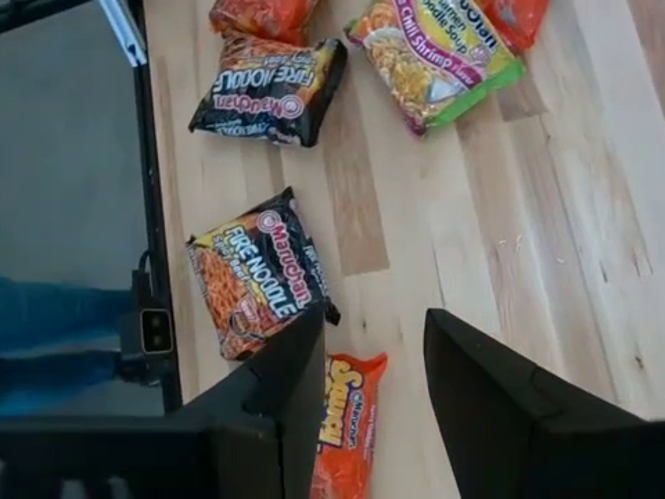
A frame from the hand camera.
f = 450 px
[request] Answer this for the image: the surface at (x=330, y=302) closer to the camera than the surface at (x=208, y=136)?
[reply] Yep.
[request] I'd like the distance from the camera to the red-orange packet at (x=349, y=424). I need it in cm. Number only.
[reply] 38.4
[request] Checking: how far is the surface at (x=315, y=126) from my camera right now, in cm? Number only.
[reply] 43.3
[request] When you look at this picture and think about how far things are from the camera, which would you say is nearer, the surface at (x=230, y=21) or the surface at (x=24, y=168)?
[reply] surface at (x=230, y=21)
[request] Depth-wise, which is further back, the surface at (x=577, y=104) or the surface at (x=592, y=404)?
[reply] surface at (x=577, y=104)
